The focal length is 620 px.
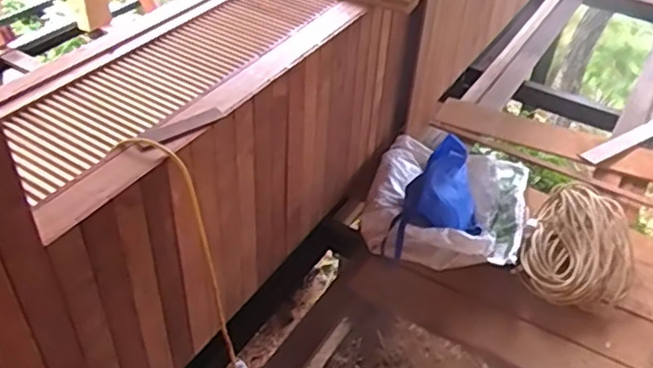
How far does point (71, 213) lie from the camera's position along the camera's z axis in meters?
1.01

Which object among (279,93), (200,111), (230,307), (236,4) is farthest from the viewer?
(236,4)

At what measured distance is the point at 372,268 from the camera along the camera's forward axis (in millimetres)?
1830

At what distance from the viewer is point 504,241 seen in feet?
6.01

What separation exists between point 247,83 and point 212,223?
0.32 meters

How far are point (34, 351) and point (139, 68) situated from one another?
1.09 metres

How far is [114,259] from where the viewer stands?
108.2cm

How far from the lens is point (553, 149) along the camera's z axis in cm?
233.1

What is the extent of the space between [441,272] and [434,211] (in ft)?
0.62

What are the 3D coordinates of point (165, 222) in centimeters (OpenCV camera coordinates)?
(-31.4, 7.5, 121.1)

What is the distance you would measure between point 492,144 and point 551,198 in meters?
0.45

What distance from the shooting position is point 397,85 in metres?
2.00

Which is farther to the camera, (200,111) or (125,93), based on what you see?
(125,93)

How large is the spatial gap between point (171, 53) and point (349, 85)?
0.63 metres

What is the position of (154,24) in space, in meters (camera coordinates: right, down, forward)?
(-0.566, -0.524, 2.036)

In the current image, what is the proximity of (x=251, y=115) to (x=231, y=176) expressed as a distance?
0.468ft

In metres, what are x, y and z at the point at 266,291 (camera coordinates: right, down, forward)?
(-0.186, 0.335, 1.939)

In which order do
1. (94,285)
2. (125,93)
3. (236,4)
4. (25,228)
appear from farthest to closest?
(236,4)
(125,93)
(94,285)
(25,228)

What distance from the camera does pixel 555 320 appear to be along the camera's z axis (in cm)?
166.9

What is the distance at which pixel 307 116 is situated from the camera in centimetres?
155.6

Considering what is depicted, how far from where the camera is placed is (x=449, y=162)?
1.80 metres

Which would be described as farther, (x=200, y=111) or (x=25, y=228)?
(x=200, y=111)

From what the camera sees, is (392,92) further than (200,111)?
Yes
